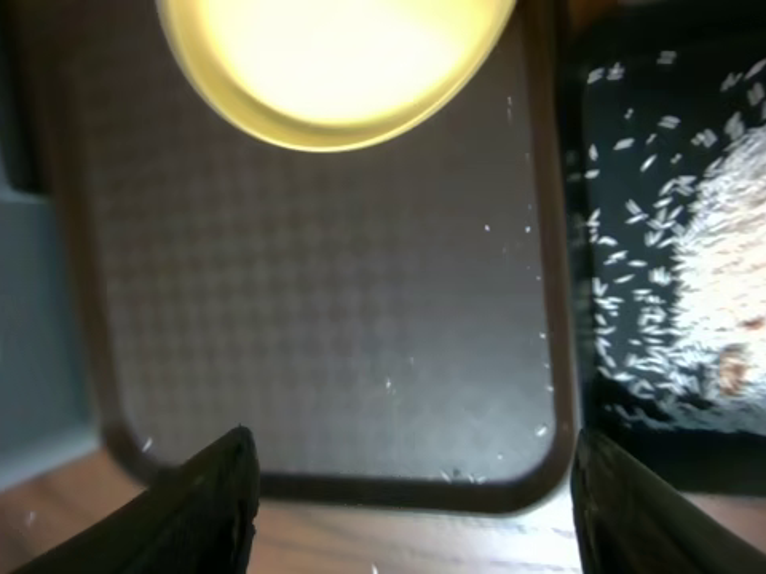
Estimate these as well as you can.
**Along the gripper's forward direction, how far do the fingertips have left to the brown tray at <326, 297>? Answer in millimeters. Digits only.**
181

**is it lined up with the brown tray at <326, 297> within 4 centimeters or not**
no

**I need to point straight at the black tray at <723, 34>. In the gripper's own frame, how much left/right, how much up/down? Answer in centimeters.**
13 right / 8 up

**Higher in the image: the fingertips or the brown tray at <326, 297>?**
the brown tray at <326, 297>

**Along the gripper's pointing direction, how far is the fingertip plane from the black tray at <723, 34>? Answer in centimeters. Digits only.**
16

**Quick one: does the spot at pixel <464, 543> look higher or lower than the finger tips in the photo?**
lower

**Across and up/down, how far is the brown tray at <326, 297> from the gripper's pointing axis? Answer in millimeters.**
46 left / 52 down

